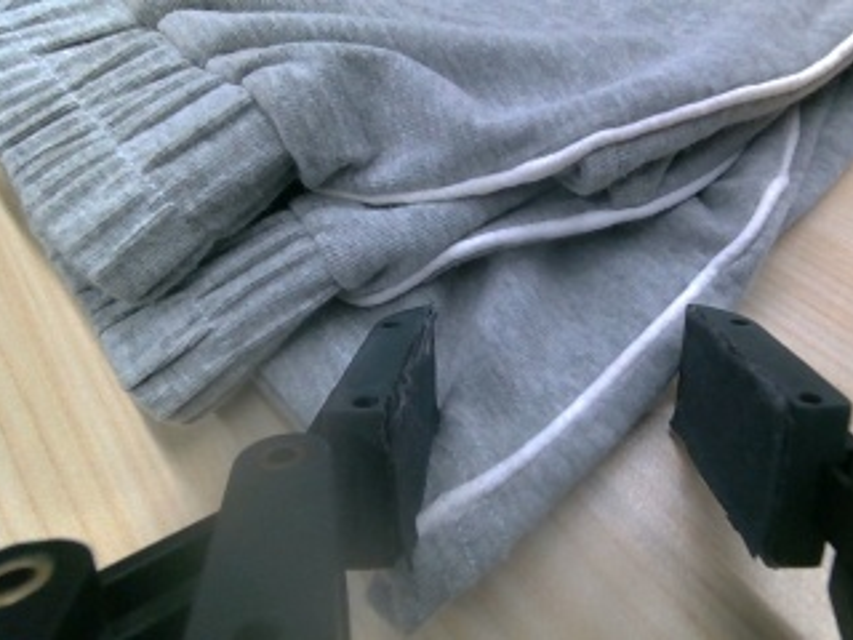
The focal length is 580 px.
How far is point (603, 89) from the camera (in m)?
0.096
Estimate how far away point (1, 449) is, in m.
0.124
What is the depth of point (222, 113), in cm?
10.3
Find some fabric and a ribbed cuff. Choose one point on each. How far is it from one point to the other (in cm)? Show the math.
Fabric: pixel (299, 166), depth ≈ 10.7 cm
Ribbed cuff: pixel (137, 150), depth ≈ 10.4 cm
Offset in the image plane ≈ 2.8 cm
Depth offset = 10.7 − 10.4 = 0.3 cm
Distance = √(offset in the image plane² + depth offset²) = √(2.8² + 0.3²) = 2.8 cm
